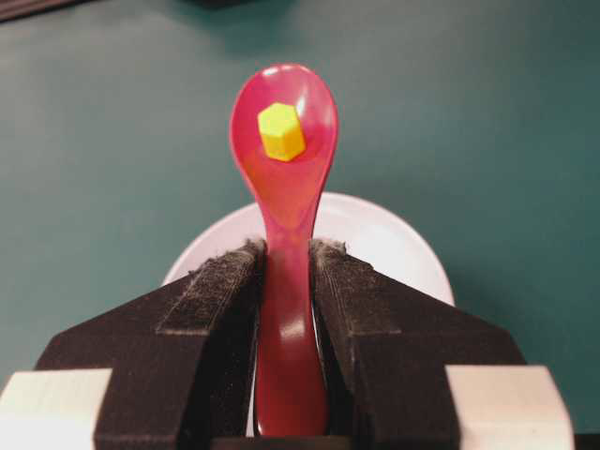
What margin of depth does the surface at (x=296, y=18) have over the surface at (x=487, y=372)?
Around 457 mm deeper.
What margin of depth does the surface at (x=99, y=226) have over the surface at (x=282, y=143)?
Around 264 mm deeper.
What margin of depth does the surface at (x=284, y=382) have over the surface at (x=57, y=374)?
Around 45 mm deeper.
How far does the camera sit from the surface at (x=178, y=81)?
Approximately 512 mm.
How far are the surface at (x=296, y=18) and the surface at (x=178, y=81) from each other?
The distance is about 118 mm.
